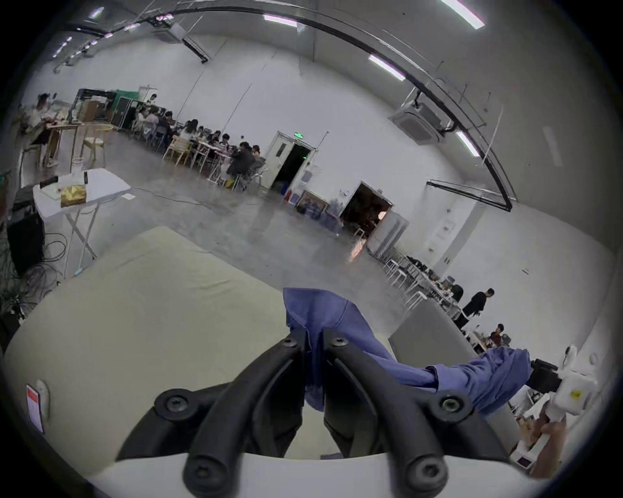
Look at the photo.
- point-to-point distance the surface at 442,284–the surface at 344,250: 3.13 m.
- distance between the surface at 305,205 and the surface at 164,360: 6.00 m.
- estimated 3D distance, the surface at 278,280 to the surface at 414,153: 7.10 m.
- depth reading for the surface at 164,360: 0.44 m.
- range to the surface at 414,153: 5.88 m.
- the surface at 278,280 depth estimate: 2.23 m.
